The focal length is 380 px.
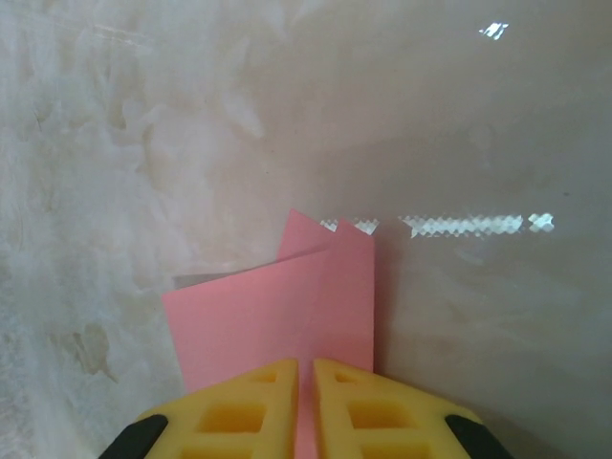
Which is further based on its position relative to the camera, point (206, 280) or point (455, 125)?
point (206, 280)

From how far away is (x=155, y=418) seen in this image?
6.3cm

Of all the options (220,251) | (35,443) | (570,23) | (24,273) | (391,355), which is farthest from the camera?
(35,443)

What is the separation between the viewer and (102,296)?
0.535 ft

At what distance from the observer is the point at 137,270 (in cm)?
14.3

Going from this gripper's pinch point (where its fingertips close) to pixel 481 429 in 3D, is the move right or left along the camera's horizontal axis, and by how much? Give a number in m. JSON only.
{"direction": "right", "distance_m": 0.027}

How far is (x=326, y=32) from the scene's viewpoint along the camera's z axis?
8.1 centimetres

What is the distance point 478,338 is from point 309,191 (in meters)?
0.047

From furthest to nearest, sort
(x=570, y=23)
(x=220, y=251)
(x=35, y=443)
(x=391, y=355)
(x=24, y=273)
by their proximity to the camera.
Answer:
1. (x=35, y=443)
2. (x=24, y=273)
3. (x=220, y=251)
4. (x=391, y=355)
5. (x=570, y=23)

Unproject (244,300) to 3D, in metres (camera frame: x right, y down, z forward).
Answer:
(-0.018, 0.019, 0.107)

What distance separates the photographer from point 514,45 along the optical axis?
2.39 inches

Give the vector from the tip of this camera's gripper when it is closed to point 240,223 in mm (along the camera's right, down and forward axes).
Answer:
(-19, -38, 11)

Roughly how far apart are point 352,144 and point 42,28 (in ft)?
0.574

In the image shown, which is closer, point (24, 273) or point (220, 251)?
point (220, 251)

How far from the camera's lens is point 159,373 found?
14.1 cm

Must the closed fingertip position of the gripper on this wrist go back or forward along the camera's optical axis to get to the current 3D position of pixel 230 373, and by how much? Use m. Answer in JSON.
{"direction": "forward", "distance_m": 0.021}

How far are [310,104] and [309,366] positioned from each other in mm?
64

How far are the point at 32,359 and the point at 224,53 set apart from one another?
23.8 cm

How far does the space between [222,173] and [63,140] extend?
111 mm

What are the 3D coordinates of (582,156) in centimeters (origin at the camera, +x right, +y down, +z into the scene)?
(4.2, -1.2, 5.7)

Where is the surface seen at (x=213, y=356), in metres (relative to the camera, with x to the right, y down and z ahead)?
(-0.029, 0.039, 0.119)

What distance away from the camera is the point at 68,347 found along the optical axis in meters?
0.196

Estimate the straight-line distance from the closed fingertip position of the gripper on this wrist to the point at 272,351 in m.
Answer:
0.014

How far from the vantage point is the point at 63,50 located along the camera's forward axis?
0.524 feet

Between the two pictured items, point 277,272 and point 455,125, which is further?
point 277,272

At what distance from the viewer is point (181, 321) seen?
12.8 cm

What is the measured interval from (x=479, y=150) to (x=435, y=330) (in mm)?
35
